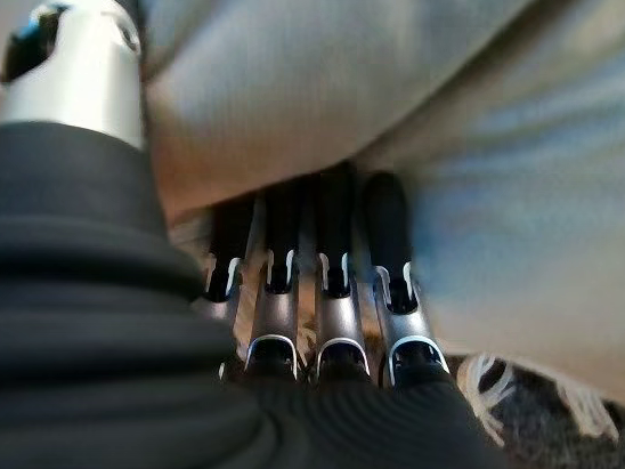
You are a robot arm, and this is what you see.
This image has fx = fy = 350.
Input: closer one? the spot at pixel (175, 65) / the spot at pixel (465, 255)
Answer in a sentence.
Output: The spot at pixel (175, 65) is the nearer one.
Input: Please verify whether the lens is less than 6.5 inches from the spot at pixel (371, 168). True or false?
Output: true
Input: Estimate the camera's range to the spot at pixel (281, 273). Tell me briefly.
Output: Around 4.3 inches.
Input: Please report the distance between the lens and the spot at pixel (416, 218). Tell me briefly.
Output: Roughly 4.5 inches from the viewpoint.
